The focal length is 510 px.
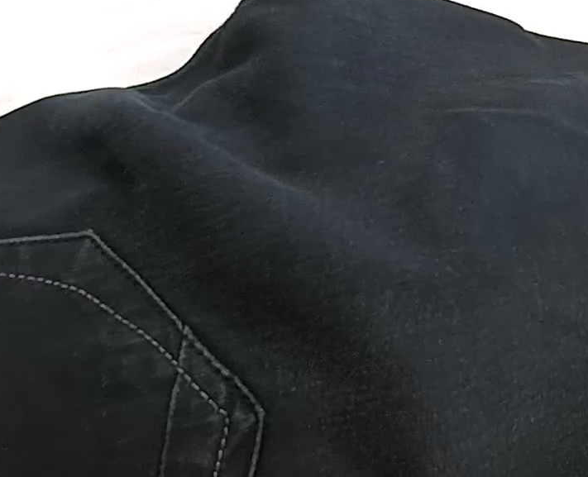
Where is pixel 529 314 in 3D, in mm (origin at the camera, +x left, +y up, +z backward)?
(-61, -17, -120)

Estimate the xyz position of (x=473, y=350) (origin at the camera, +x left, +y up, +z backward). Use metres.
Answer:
(-0.043, -0.025, -0.113)

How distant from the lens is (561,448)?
105mm

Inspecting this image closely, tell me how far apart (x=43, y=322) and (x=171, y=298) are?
33 millimetres

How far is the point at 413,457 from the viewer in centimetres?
10.2

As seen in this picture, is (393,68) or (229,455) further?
(393,68)

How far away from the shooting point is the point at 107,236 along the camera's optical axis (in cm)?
12.4

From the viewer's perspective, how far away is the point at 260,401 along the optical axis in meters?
0.109

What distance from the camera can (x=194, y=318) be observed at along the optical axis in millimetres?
118

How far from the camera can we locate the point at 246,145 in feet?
0.456

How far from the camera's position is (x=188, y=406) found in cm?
10.8

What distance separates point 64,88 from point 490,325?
17.8 centimetres

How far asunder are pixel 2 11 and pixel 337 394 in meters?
0.266

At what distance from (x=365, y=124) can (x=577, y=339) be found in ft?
0.269

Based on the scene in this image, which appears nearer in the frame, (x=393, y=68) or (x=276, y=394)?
(x=276, y=394)

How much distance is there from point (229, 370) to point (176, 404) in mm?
14

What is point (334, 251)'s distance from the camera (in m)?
0.119

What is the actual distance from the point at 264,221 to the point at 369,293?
0.030m

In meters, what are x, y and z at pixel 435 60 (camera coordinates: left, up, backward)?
(-0.047, 0.062, -0.161)

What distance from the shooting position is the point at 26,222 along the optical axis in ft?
0.402

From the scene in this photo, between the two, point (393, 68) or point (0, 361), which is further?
point (393, 68)
